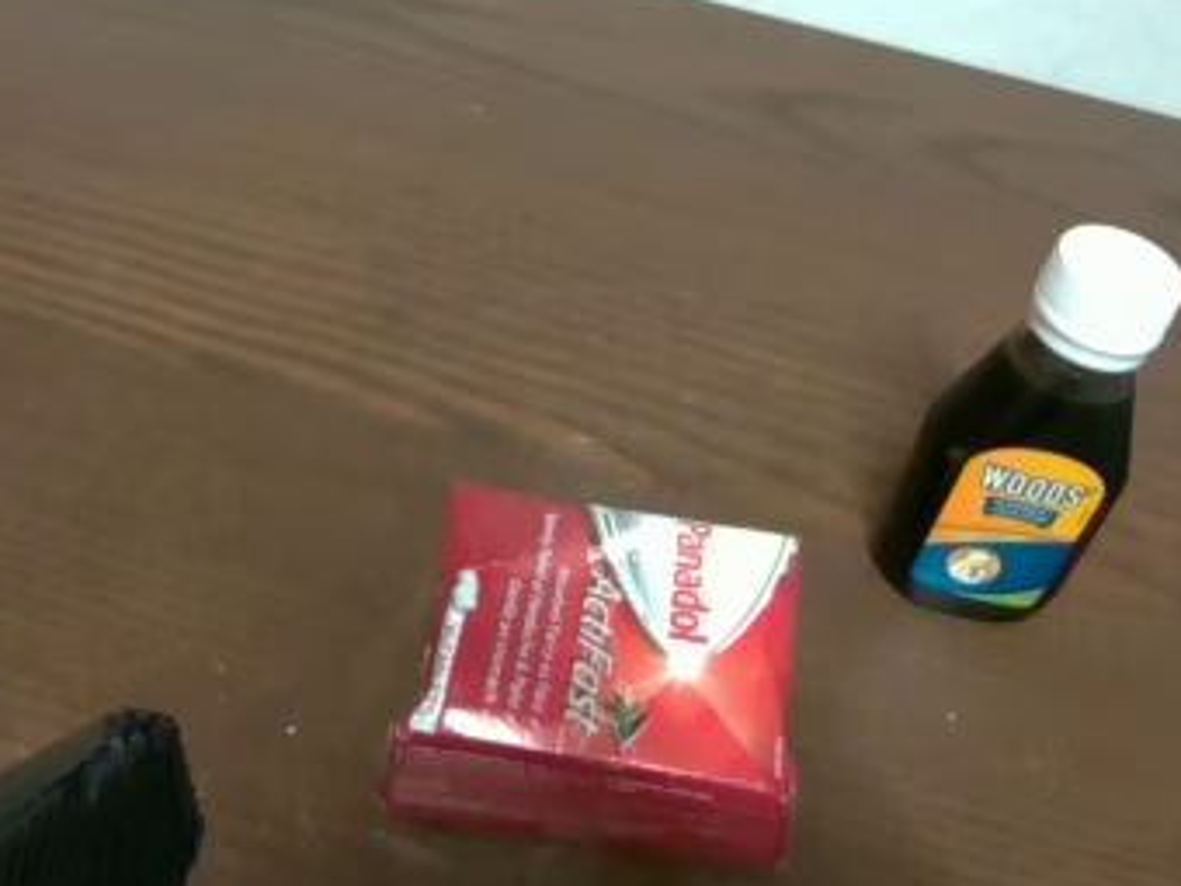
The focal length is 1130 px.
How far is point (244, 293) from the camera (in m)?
0.36
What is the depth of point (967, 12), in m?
0.58
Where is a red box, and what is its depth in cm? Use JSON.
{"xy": [595, 727], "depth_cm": 23.1}
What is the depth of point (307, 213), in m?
0.40
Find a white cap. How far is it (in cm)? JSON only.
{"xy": [1113, 279], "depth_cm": 25.1}
